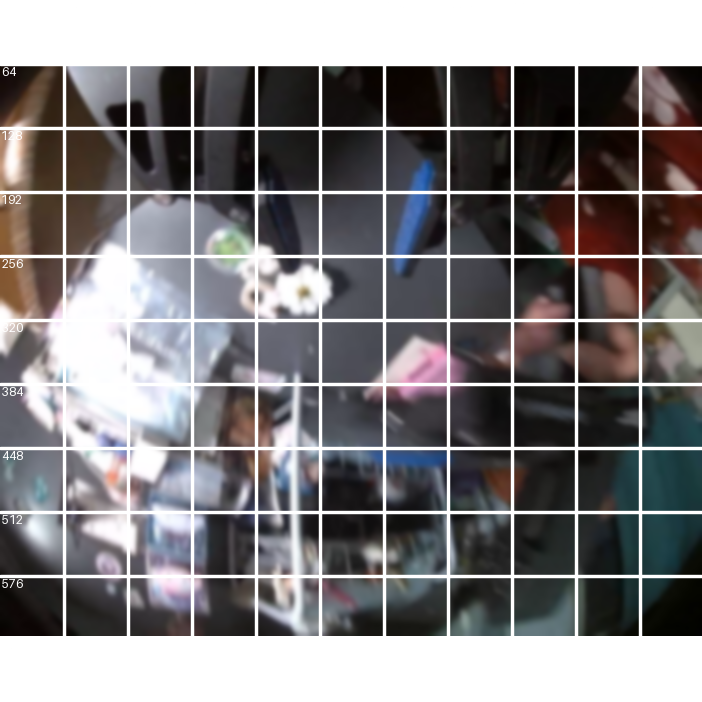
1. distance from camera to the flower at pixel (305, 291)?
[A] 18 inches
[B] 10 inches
B
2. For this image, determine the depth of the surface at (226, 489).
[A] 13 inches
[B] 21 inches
A
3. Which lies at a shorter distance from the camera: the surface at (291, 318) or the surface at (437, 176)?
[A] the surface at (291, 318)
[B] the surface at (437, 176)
B
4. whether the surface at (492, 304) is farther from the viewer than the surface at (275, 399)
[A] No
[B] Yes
A
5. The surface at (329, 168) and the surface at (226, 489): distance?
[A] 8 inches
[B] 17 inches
B
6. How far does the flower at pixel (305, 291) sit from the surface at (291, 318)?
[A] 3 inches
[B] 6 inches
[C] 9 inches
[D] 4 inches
A
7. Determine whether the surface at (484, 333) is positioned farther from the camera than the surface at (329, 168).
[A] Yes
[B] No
A
